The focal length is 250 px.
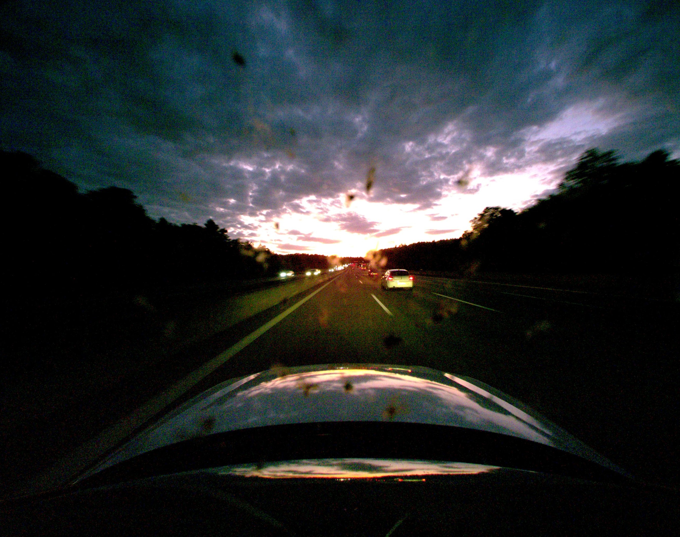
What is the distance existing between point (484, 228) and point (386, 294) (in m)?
53.2

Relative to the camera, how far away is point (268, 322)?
7186mm

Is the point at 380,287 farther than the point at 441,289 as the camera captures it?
Yes

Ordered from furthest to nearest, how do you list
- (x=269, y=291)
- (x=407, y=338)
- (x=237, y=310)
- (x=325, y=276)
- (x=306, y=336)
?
(x=325, y=276) → (x=269, y=291) → (x=237, y=310) → (x=306, y=336) → (x=407, y=338)

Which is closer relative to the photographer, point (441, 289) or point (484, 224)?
point (441, 289)

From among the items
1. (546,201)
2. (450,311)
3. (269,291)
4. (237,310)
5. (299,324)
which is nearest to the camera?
(299,324)

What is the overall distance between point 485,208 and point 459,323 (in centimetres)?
6693

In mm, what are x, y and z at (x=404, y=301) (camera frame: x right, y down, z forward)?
(2570, 1491, 11018)

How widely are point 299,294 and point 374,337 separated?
32.7 feet

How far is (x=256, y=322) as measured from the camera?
23.8ft

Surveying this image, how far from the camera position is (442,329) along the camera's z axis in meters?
6.06

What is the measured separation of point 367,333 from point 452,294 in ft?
29.1

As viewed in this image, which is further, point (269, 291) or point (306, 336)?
point (269, 291)

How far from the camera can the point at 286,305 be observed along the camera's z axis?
414 inches

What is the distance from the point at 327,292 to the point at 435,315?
8838 millimetres

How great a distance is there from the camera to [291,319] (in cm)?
758

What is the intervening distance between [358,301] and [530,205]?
211 feet

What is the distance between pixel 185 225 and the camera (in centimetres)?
7542

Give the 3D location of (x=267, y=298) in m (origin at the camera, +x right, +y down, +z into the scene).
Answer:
(-3.20, 1.29, 10.50)

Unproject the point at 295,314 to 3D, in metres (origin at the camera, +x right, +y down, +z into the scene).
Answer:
(-1.64, 1.55, 8.39)

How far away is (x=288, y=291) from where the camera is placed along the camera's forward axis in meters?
14.1

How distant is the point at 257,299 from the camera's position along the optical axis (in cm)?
943

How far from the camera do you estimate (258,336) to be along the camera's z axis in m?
5.75
